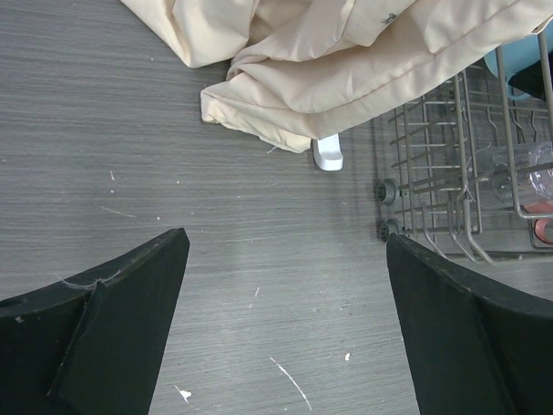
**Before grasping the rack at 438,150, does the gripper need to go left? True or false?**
False

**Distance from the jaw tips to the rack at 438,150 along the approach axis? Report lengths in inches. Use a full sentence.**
The forward offset of the rack at 438,150 from the gripper's fingertips along the gripper's axis is 11.3in.

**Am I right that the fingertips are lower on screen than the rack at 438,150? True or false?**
True.

